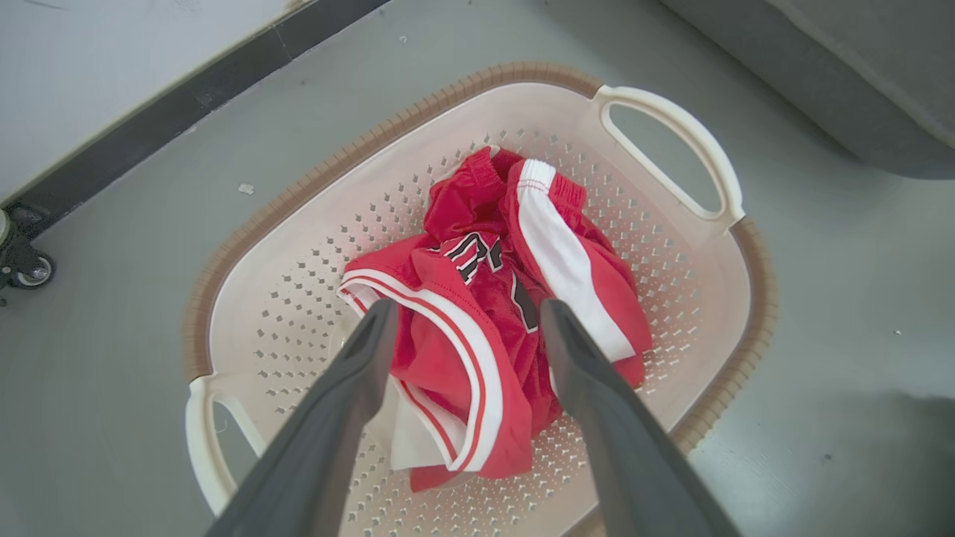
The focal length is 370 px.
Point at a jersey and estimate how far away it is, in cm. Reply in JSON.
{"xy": [456, 351], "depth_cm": 20.4}
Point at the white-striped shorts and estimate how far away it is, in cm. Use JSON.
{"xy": [567, 260], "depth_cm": 21.3}
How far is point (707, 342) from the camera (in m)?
0.212
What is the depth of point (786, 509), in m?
0.303
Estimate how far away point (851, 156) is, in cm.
41.5
